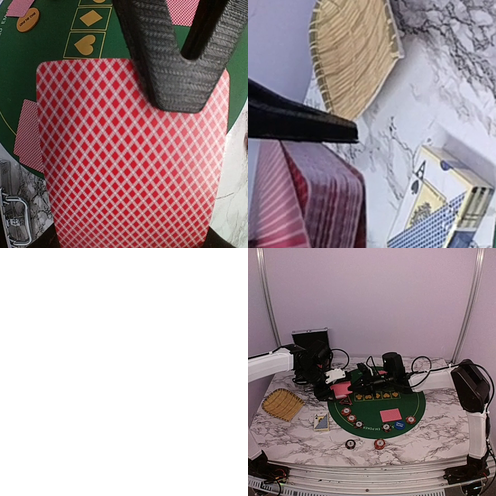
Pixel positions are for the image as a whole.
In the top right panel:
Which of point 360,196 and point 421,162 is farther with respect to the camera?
point 421,162

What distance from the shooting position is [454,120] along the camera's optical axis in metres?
0.288

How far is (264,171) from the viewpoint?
0.467ft

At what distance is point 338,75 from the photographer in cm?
43.8

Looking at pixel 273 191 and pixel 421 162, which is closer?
pixel 273 191

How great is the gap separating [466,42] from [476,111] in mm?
56

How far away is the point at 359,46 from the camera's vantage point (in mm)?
429

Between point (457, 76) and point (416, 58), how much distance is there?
60 millimetres

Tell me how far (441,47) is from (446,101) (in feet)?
0.153

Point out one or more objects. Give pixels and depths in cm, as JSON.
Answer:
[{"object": "bowed deck", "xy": [303, 244], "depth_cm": 8.9}]

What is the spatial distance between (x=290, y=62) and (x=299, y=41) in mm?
38

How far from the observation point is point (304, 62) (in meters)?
0.619

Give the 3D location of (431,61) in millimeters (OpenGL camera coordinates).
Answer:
(51, 53, -323)

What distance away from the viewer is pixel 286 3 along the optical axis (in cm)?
55.8

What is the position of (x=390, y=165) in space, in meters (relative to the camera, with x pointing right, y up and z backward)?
(0.017, -0.038, -0.359)

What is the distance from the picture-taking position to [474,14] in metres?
0.281

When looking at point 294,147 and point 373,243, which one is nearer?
point 294,147

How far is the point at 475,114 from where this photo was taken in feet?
0.885
